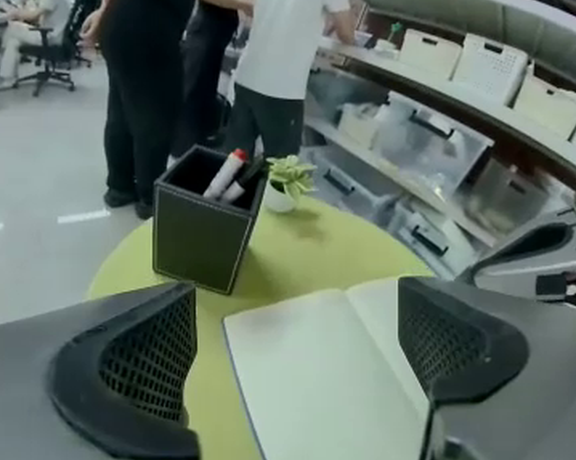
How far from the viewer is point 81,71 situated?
2186mm

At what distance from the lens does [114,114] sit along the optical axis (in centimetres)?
85.4

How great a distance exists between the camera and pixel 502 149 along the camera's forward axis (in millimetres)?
932

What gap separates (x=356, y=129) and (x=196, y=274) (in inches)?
42.42

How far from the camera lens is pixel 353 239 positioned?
1.390 ft

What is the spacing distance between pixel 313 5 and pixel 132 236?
0.941m

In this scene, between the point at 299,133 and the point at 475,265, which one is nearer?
the point at 475,265

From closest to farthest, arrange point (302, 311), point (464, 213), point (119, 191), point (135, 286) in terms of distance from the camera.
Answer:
point (135, 286) → point (302, 311) → point (464, 213) → point (119, 191)

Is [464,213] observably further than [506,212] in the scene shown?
Yes

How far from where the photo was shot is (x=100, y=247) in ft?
3.103

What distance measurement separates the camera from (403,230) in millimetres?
1071

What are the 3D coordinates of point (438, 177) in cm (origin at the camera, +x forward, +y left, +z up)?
(85.9, -60.5, 18.6)

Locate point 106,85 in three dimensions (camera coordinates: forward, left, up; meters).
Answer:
(2.131, 2.192, 1.556)

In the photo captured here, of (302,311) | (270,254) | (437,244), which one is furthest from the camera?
(437,244)

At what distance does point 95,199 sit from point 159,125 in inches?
25.73

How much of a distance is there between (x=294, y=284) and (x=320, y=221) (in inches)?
5.92

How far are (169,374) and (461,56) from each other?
1.180 metres

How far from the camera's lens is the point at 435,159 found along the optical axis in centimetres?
84.1

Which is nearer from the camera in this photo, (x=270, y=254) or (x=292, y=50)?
(x=270, y=254)

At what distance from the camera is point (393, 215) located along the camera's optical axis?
109.2 cm

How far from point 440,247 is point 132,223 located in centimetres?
142.0

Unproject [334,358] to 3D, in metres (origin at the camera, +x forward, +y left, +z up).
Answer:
(0.251, -0.047, -0.136)

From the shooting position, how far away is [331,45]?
3.256ft
